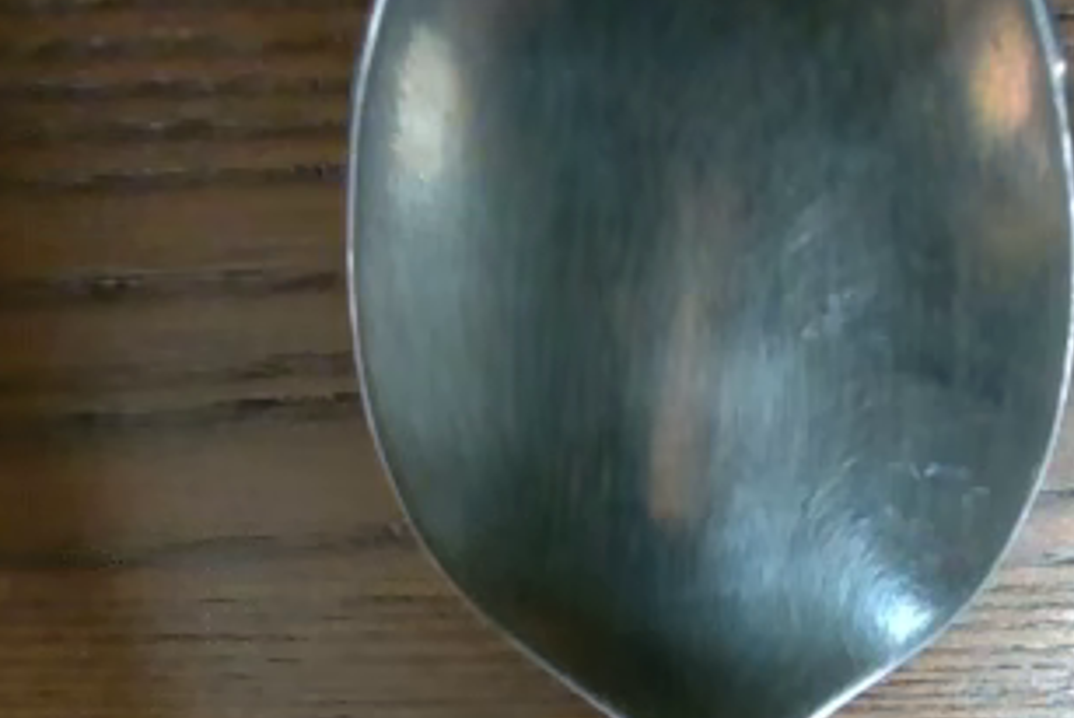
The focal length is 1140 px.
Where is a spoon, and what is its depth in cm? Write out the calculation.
Pixel: (715, 246)
Opposite edges: (393, 476), (1037, 476)
Apparent size = 1037 − 393 = 644 px
True size ≈ 4.3 cm
Distance = focal length × true size ÷ apparent size = 1140 × 4.3 ÷ 644 = 7.6 cm
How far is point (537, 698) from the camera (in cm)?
8.9
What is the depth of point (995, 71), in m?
0.066
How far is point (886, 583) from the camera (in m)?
0.079
